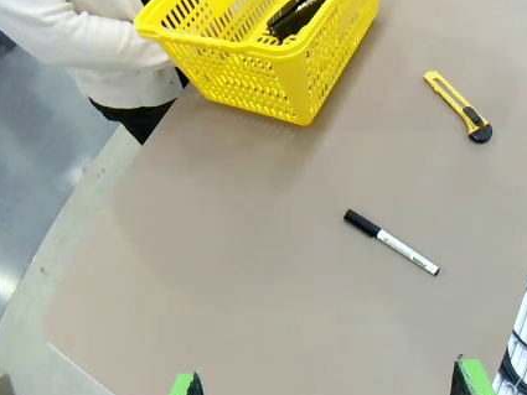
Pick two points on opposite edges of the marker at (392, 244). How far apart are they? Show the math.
Physical span ≈ 13.5 cm
Endpoints: (346, 213), (436, 273)
Span in pixels = √((436 - 346)² + (273 - 213)²) = 108 px
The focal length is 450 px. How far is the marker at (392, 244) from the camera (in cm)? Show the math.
Depth = focal length × physical span / span in pixels = 450 × 13.5 / 108 = 56.2 cm
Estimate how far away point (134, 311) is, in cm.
56.6
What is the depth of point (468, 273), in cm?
51.8
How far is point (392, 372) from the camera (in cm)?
48.7
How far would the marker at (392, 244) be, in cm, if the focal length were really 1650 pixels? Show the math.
Depth = focal length × physical span / span in pixels = 1650 × 13.5 / 108 = 206.2 cm
